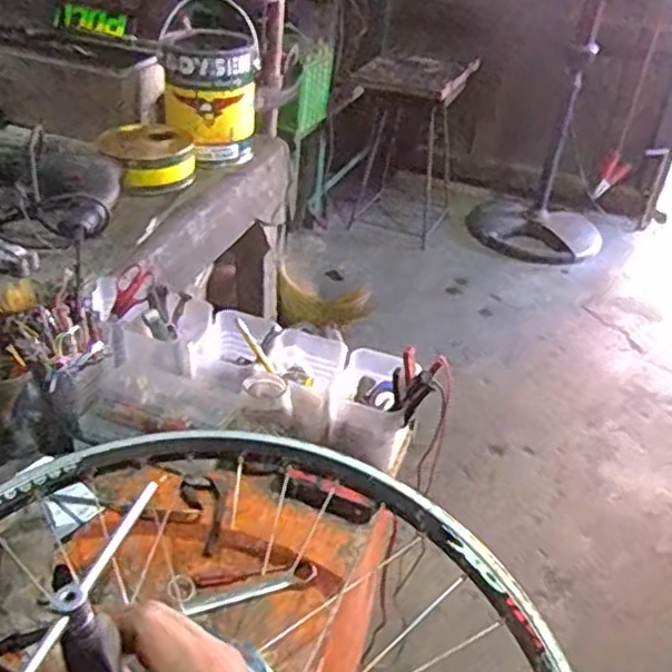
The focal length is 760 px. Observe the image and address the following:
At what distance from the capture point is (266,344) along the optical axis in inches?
36.40

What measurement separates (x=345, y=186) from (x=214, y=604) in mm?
1975

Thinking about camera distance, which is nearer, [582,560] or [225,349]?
[225,349]

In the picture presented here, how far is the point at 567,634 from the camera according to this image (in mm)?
1277

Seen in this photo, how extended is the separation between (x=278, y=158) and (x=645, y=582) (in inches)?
41.09

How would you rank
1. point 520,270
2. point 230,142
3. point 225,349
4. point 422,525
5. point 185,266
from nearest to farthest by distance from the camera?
point 422,525 < point 225,349 < point 185,266 < point 230,142 < point 520,270

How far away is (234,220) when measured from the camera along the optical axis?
4.487ft

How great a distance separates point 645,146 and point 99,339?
2.129 m

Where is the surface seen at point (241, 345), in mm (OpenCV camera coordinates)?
(-124, 12, 993)

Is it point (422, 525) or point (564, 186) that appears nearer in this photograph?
point (422, 525)

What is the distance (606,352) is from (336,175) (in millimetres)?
1096

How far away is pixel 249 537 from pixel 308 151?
1578 millimetres

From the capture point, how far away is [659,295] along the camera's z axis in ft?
7.296

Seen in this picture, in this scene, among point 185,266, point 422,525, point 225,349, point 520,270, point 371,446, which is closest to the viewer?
point 422,525

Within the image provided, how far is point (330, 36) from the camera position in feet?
7.190

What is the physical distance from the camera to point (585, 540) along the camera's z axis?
146.6cm

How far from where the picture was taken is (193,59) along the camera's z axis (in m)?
1.282

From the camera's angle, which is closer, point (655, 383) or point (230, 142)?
point (230, 142)

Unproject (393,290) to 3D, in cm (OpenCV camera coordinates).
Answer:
(15.8, -12.6, 212.0)

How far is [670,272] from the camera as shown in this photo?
2.341 m

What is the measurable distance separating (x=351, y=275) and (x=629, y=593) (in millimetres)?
1108

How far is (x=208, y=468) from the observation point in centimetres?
84.3

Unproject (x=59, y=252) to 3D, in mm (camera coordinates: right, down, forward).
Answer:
(-398, -121, 1076)
